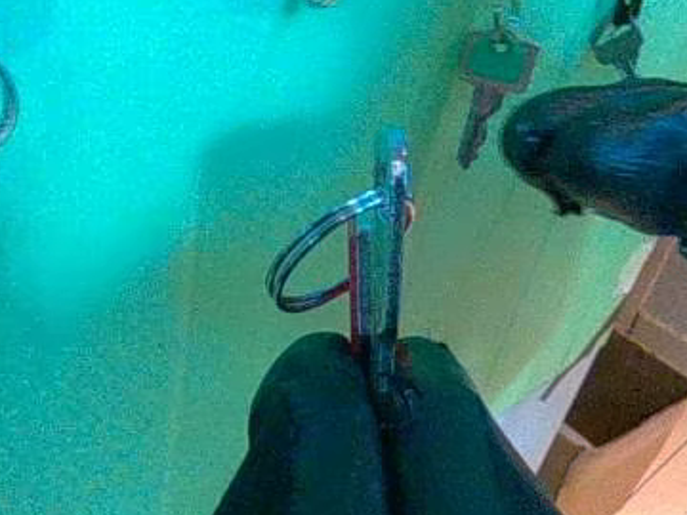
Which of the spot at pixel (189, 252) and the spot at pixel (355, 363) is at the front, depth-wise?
The spot at pixel (355, 363).
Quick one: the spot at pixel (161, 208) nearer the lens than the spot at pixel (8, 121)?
Nope.
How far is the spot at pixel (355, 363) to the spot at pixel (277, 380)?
0.4 inches.
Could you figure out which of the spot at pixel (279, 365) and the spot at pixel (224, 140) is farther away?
The spot at pixel (224, 140).
